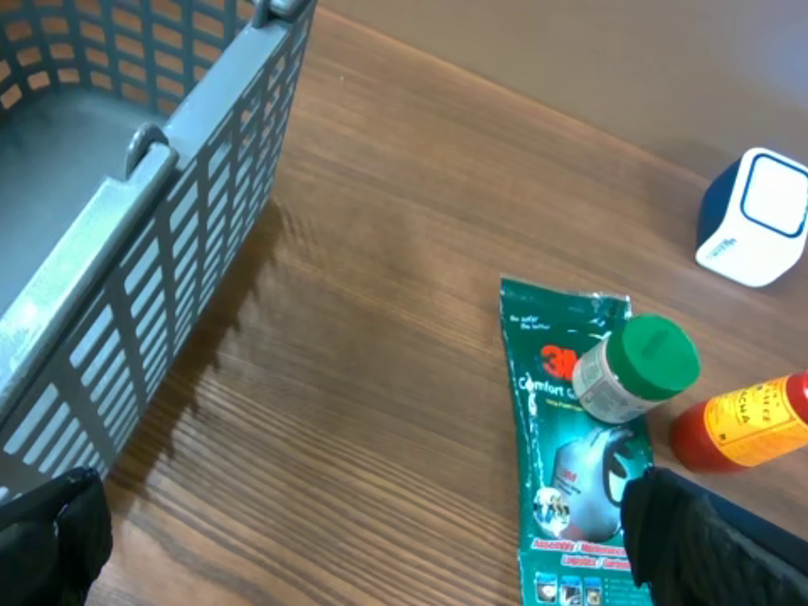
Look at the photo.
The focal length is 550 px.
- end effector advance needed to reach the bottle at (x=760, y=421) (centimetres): 25.7
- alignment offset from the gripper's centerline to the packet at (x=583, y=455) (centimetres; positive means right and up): 17.2, -23.7
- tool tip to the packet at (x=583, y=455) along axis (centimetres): 27.8
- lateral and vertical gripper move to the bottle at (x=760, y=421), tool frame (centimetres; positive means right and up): 29.0, -18.7
